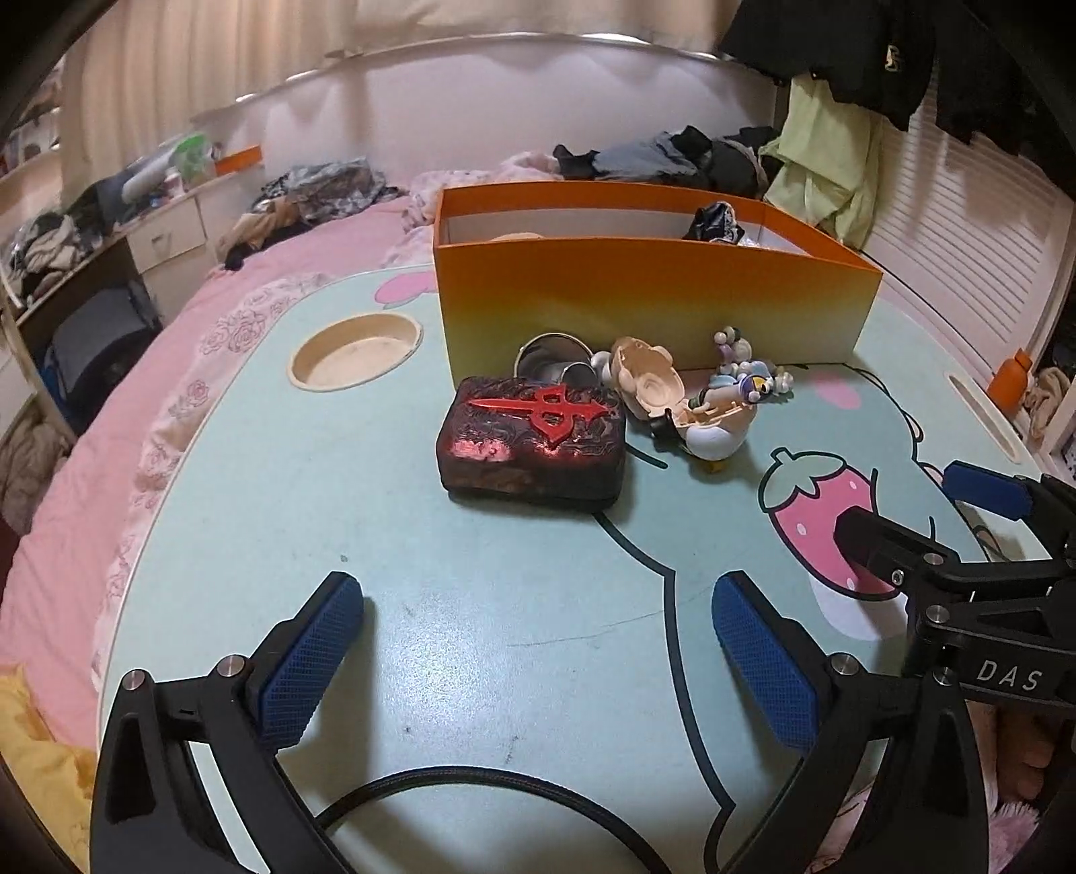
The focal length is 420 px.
Any idea how wide the dark red block is, in mm?
38 millimeters

what is distance of the dark red block to the camera
Measure in mm.
121 millimeters

what is distance between the dark red block seen at <517, 438> and the orange box seen at <610, 268>
Measure in mm.
76 millimeters

Please estimate the real-world length of the dark red block, taking its longest visible dimension. Measure in mm.
56 millimeters

How far back from the lens is the orange box seen at <610, 268>, in mm?
143 millimeters

